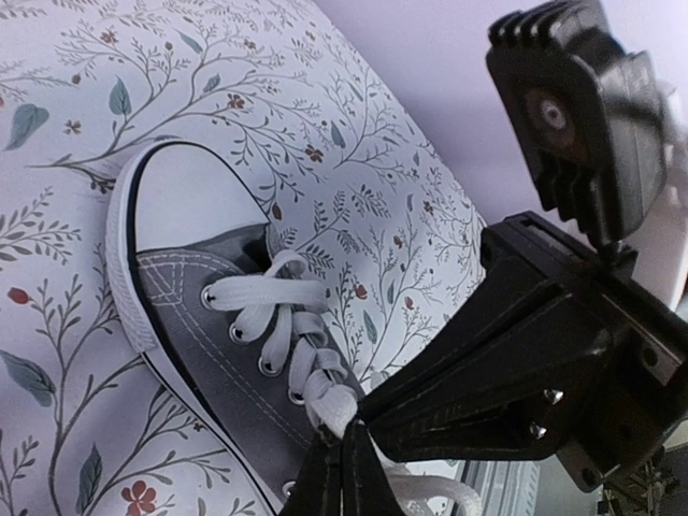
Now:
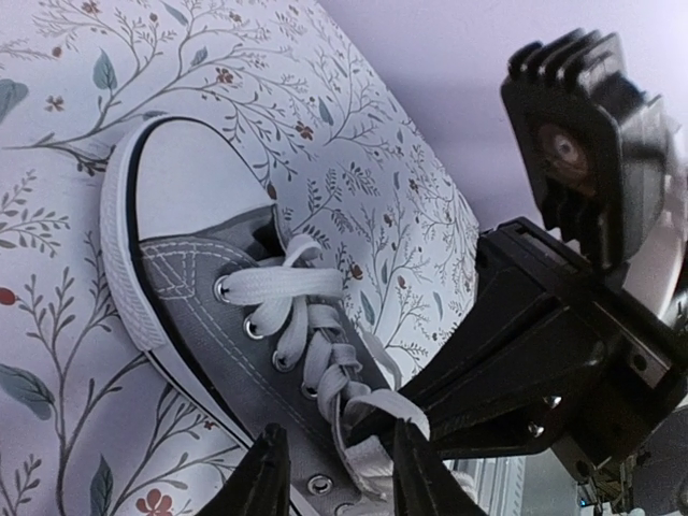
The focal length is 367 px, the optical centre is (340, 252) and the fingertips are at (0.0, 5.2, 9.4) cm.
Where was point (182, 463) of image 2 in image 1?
[169, 460]
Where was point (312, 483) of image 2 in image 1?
[286, 487]
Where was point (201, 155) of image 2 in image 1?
[198, 176]
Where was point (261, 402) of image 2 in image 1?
[243, 405]
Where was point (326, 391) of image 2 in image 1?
[310, 396]
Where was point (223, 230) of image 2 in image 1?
[213, 244]
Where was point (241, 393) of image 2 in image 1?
[222, 396]
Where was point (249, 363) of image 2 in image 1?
[232, 367]
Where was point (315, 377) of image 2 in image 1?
[300, 383]
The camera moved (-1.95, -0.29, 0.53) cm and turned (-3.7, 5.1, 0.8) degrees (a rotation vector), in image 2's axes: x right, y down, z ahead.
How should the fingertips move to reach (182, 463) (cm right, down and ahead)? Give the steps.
In image 1: (169, 460)
Lens distortion: too large to triangulate
Estimated depth ≈ 11.7 cm
Right of the camera ≈ -6.1 cm
Down from the camera ≈ 8.2 cm
Offset = (right, down, depth) - fingertips = (-6.1, 8.2, 11.7) - (0.0, 5.2, 9.4) = (-6.1, 3.0, 2.3) cm
Between the fingers? no
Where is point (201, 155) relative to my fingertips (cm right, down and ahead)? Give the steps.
In image 1: (198, 176)
Lens distortion: small
With the camera's turn undone = (198, 176) rotated by (3.7, -5.1, -0.8) degrees = (155, 150)
Shift in x = 155 - 201 = -46 px
Pixels from centre = 155 - 340 = -185 px
Depth = (focal length · move right - pixels from centre · move ahead) / shift = (367 · (-1.95) - (-185) · 0.53) / (-46) = (-715.65 - (-98.05)) / (-46) = -617.6 / (-46) = 13.4 cm
Right of the camera ≈ -5.5 cm
Down from the camera ≈ -3.8 cm
Offset = (right, down, depth) - fingertips = (-5.5, -3.8, 13.4) - (0.0, 5.2, 9.4) = (-5.5, -9.0, 4.0) cm
Between the fingers? no
